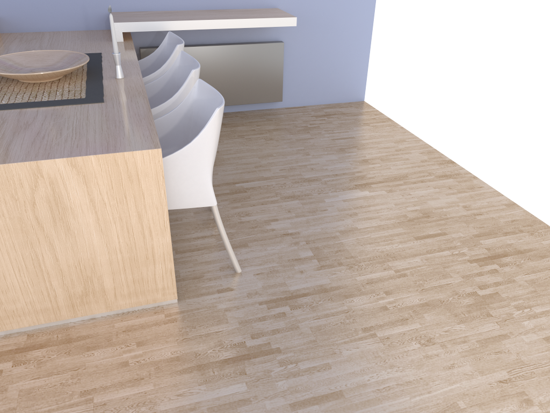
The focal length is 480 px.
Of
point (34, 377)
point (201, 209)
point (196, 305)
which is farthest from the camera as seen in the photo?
point (201, 209)

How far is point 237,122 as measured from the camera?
3.96 m

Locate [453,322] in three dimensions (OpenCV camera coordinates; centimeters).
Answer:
(74, 48, 198)

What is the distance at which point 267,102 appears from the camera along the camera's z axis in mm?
4152

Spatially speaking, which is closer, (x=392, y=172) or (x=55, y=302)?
(x=55, y=302)

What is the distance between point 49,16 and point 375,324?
3102 mm

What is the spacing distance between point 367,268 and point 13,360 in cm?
153

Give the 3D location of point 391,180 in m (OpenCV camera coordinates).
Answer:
(0.76, -0.17, 3.10)

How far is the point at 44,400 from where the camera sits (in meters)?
1.62

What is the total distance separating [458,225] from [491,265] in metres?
0.36

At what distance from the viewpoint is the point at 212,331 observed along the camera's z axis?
6.27ft

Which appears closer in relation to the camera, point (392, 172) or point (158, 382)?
point (158, 382)

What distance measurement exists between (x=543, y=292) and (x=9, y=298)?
88.5 inches

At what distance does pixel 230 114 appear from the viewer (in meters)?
4.13

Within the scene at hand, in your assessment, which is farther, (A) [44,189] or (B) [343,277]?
(B) [343,277]

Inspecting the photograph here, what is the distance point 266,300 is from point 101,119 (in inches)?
40.3

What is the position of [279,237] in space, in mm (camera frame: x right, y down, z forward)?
(24, 165, 2498)

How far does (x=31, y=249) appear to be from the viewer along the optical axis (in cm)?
173

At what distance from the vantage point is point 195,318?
1.97 meters

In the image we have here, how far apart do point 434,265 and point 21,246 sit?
1.80 meters

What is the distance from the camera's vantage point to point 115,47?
2375 mm

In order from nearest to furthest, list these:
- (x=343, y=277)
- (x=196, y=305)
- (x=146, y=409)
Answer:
(x=146, y=409), (x=196, y=305), (x=343, y=277)

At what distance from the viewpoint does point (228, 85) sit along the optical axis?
13.0 ft
